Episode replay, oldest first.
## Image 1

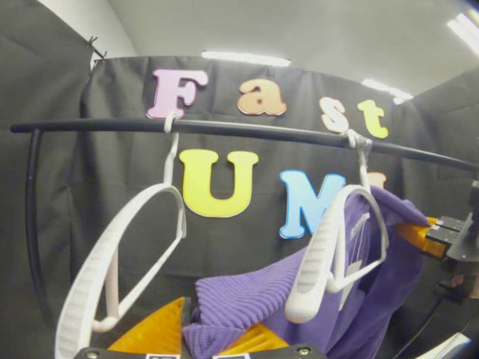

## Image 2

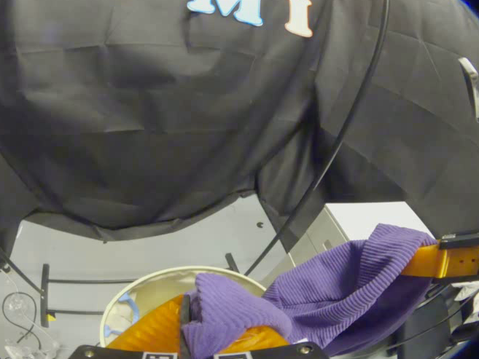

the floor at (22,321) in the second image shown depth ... 394 millimeters
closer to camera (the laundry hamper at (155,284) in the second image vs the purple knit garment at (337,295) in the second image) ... the purple knit garment
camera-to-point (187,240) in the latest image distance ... 989 millimeters
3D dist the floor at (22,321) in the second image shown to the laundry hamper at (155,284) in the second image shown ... 648 millimeters
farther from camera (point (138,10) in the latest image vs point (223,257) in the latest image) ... point (223,257) in the latest image
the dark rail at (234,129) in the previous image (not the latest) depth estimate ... 301 millimeters
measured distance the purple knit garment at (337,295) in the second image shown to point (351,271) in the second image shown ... 27 millimeters
